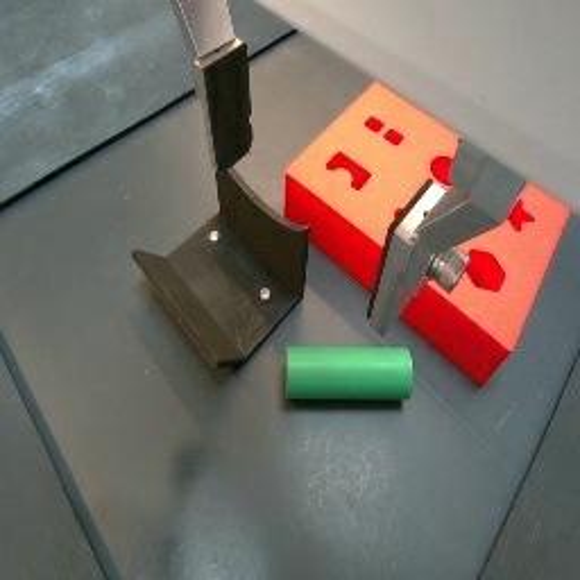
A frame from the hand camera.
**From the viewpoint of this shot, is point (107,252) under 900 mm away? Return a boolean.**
true

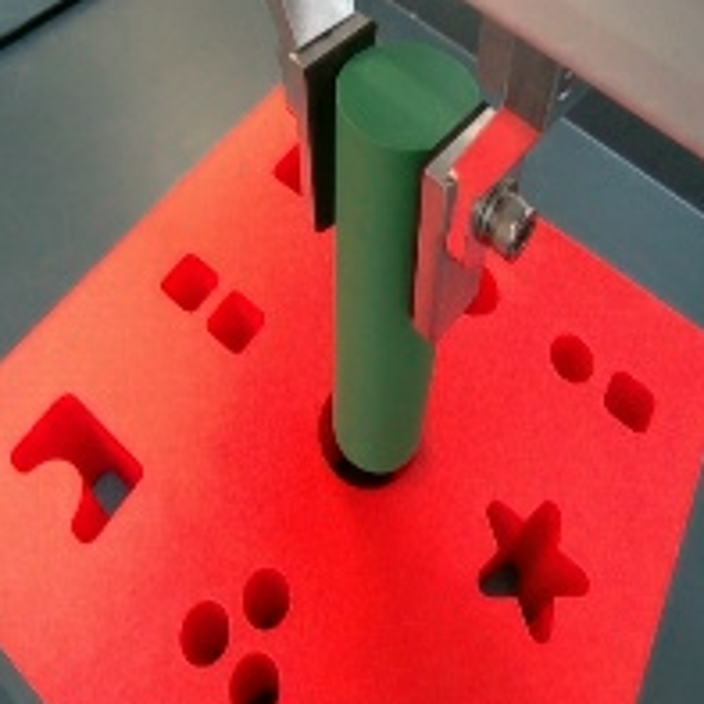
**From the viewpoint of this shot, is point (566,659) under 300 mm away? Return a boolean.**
true

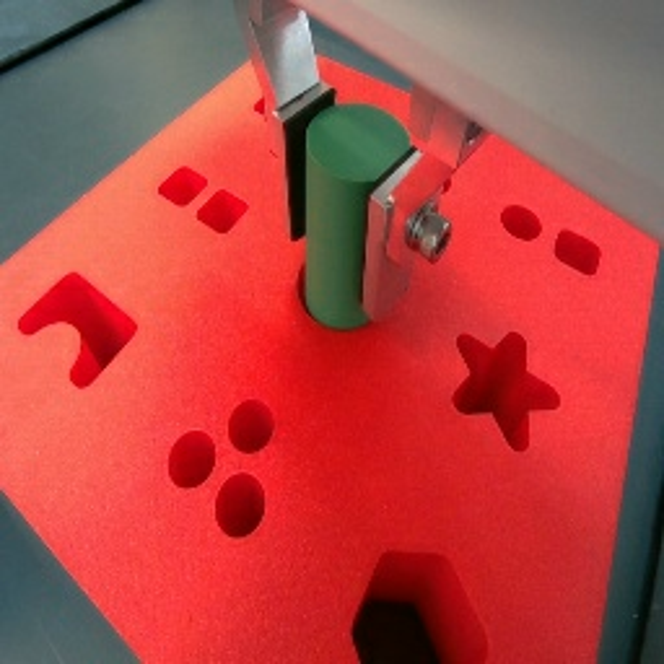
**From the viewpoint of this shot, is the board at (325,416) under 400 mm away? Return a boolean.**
true

